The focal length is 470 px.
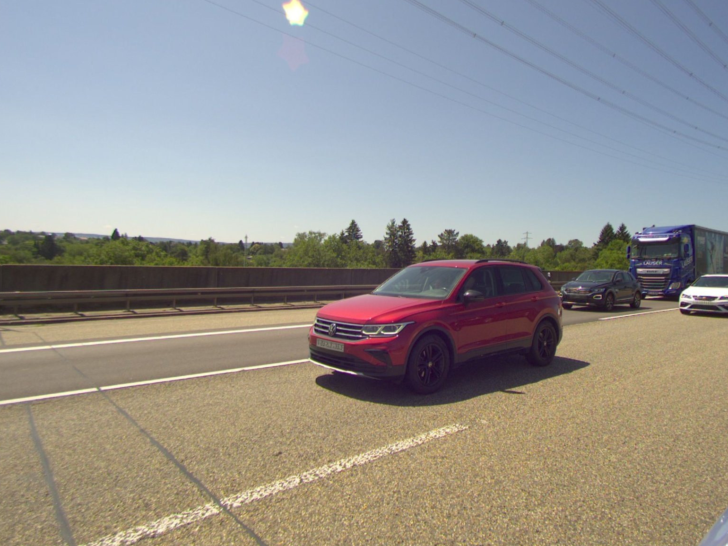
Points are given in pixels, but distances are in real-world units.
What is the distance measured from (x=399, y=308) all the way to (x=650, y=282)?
2370 cm

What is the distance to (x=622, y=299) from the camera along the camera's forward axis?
17437 mm

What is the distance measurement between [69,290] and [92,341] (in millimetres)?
5834

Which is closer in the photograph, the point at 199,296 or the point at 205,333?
the point at 205,333

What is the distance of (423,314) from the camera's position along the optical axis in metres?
5.59

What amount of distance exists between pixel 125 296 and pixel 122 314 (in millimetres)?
616

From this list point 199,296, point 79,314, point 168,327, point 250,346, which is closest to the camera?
point 250,346

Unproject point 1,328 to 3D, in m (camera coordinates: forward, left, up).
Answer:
(11.12, 8.46, -1.25)

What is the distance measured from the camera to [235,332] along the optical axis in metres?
10.7

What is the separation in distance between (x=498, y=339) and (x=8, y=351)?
8191 millimetres

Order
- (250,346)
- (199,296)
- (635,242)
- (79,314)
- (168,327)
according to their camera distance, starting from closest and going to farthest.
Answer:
(250,346)
(168,327)
(79,314)
(199,296)
(635,242)

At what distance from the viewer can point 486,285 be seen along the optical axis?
22.7 feet

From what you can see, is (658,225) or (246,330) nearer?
(246,330)

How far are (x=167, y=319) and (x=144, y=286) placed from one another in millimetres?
2585

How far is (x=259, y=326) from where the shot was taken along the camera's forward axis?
1175 centimetres

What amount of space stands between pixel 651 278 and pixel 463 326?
2294 centimetres

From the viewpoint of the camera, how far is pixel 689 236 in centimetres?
2384

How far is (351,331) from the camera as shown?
5.97 meters

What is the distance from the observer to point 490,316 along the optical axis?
6314 mm

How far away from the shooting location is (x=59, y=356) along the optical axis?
7.85 meters

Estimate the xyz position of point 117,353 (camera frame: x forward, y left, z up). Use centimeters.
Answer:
(796, 412, -130)

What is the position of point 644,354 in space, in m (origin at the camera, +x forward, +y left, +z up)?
(8.22, -4.96, -1.39)

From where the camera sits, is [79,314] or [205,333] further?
[79,314]
